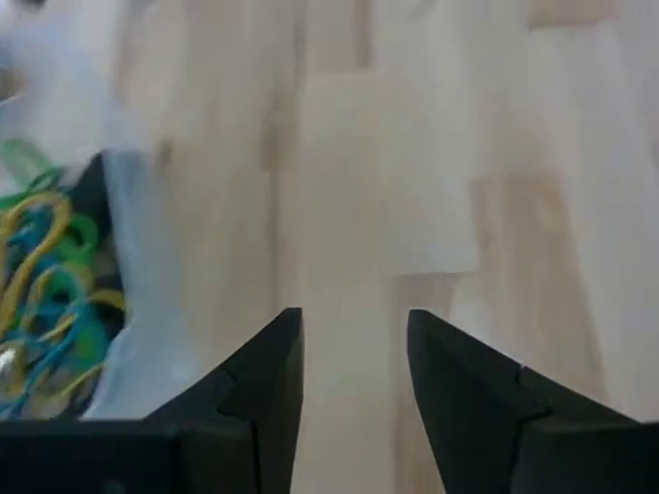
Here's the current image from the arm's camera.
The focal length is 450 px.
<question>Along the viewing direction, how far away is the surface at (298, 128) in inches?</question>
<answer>approx. 10.1in</answer>
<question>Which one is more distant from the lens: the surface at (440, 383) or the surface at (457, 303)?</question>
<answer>the surface at (457, 303)</answer>
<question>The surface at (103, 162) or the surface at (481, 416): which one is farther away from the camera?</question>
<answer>the surface at (103, 162)</answer>
